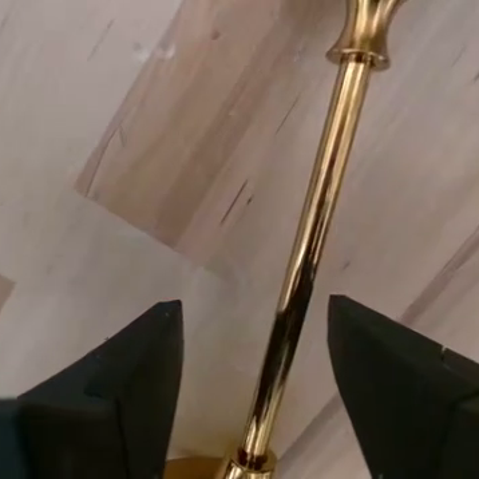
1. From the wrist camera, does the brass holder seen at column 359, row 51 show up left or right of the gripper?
To reach the brass holder seen at column 359, row 51, the hand has to go right.
